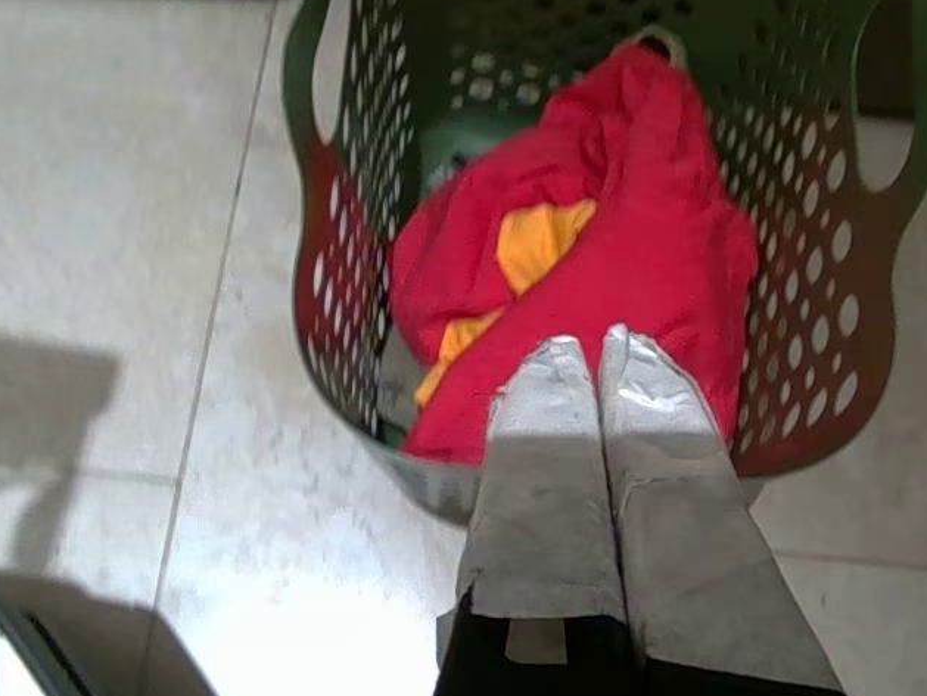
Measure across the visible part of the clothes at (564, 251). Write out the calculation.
Real span ≈ 25.2 cm
Opposite edges: (393, 267), (755, 235)
Span in the image = √((755 − 393)² + (267 − 235)²) = 363 px
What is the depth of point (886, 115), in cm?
86.6
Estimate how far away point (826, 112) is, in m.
0.53
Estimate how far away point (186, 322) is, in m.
0.74
